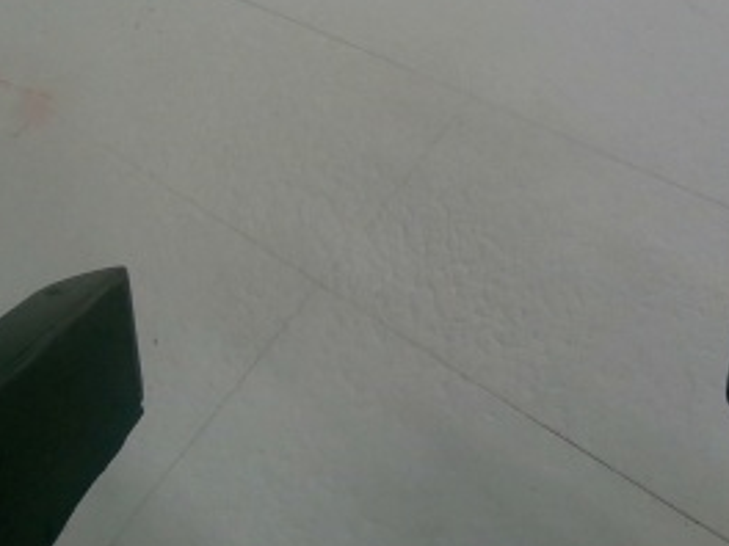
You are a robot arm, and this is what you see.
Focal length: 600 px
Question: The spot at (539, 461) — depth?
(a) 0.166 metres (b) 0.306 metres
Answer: (a)

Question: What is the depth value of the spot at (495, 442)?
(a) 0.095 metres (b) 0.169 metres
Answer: (b)

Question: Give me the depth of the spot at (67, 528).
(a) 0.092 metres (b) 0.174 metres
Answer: (b)

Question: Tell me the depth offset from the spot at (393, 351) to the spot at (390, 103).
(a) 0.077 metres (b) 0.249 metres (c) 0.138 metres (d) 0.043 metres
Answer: (d)

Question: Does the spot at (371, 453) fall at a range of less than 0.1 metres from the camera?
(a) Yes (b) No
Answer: (b)

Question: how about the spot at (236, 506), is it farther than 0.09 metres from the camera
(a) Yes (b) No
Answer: (a)

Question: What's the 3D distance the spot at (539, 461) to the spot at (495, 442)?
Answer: 0.013 metres

